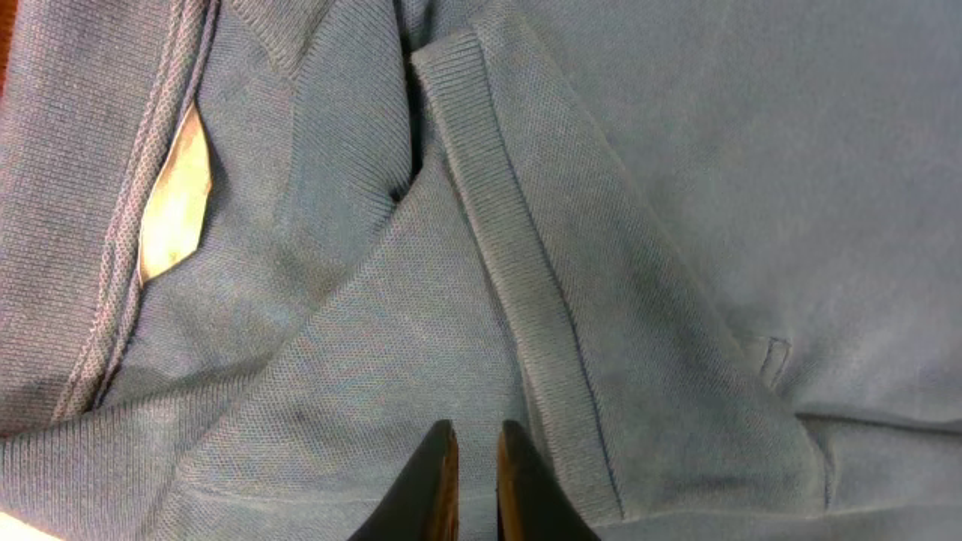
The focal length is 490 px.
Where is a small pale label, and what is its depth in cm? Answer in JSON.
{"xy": [172, 223], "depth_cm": 13.4}
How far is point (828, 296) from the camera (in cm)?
19.6
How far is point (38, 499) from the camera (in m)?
0.13
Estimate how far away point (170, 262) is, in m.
0.14
